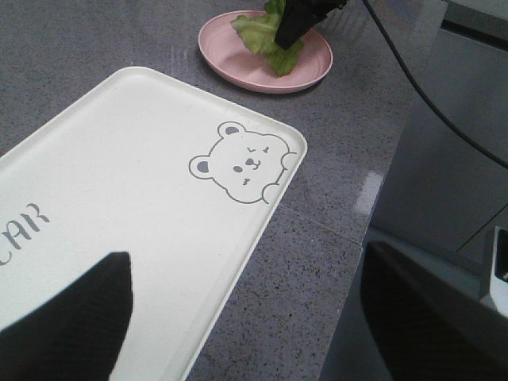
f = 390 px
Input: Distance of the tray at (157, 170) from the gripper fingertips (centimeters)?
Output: approx. 31.9 cm
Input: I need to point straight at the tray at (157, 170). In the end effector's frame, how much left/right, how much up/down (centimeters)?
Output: left 8.9 cm, then down 8.0 cm
